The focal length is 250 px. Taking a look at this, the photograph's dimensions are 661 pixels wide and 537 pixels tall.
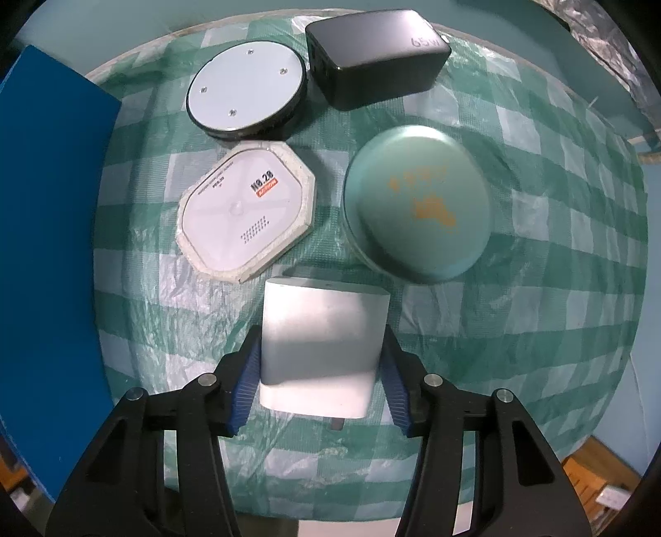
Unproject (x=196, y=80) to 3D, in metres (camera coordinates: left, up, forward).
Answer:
(0.054, 0.080, 0.078)

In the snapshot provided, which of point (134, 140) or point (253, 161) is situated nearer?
point (253, 161)

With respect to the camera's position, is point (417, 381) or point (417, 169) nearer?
point (417, 169)

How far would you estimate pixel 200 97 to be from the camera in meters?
0.078

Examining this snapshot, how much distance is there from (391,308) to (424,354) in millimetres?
29

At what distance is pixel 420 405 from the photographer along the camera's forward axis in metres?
0.068

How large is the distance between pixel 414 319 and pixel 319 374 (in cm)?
4.9

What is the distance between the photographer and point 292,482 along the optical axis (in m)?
0.118

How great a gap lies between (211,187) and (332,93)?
2.59 inches

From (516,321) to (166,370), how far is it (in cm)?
19.6

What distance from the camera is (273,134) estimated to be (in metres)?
0.105

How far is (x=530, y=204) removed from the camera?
10.1 centimetres

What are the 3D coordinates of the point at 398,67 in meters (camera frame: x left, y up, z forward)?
(-0.033, 0.085, 0.080)

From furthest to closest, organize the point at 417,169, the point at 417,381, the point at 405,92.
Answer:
the point at 405,92 > the point at 417,381 > the point at 417,169

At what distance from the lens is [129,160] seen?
110 mm

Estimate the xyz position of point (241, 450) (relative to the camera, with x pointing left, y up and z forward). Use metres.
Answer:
(0.047, -0.109, 0.118)

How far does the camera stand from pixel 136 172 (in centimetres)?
11.0

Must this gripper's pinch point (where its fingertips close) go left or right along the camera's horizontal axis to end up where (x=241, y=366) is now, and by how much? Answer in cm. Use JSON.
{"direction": "left", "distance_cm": 3.0}

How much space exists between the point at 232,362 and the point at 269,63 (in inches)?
4.68

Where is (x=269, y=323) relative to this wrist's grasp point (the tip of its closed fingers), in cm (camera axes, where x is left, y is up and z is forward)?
(2.2, 1.3, -2.8)

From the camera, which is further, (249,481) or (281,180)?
(249,481)

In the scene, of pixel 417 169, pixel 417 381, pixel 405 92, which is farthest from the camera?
pixel 405 92

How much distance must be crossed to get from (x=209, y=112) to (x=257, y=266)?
65mm

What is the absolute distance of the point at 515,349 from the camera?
4.19 inches

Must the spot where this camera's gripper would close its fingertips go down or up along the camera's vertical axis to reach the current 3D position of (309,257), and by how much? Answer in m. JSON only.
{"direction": "up", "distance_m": 0.041}

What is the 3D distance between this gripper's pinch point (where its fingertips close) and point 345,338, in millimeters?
32

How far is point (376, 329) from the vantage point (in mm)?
99
